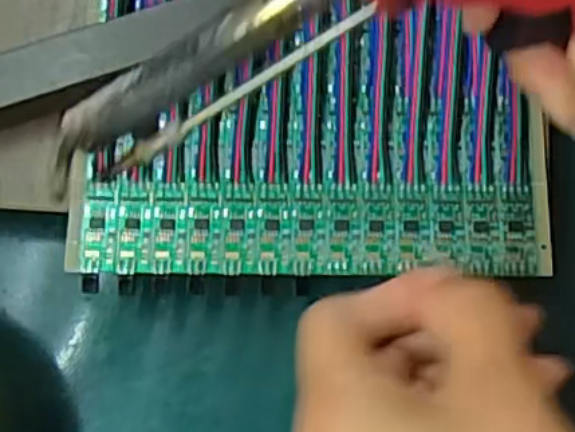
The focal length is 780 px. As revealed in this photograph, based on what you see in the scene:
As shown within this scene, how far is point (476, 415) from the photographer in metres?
0.186

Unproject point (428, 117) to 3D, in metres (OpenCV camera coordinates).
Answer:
(0.050, -0.035, 0.276)

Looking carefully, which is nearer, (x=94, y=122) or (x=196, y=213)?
(x=94, y=122)

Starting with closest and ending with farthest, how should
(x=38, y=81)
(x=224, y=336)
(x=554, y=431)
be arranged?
(x=554, y=431), (x=38, y=81), (x=224, y=336)

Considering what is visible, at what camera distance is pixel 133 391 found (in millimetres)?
289

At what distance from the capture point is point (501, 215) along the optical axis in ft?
0.877

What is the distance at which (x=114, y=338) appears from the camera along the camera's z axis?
0.960ft

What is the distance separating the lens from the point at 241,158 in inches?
10.86

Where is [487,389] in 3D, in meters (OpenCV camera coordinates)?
(0.049, 0.043, 0.189)

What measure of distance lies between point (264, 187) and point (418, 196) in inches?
2.12

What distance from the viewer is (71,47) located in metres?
0.267

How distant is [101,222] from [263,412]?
0.298 ft

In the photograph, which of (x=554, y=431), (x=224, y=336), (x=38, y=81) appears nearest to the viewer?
(x=554, y=431)

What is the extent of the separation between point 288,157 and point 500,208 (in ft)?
0.250

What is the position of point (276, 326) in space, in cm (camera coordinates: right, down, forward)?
(-0.4, 4.2, 29.5)

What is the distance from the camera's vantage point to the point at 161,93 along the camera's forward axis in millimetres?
198

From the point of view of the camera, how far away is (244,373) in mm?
291

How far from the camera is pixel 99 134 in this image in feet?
0.672

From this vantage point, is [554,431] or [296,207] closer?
[554,431]

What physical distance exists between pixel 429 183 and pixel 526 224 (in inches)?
1.43

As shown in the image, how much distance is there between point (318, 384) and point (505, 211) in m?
0.104

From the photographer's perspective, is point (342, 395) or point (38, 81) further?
point (38, 81)
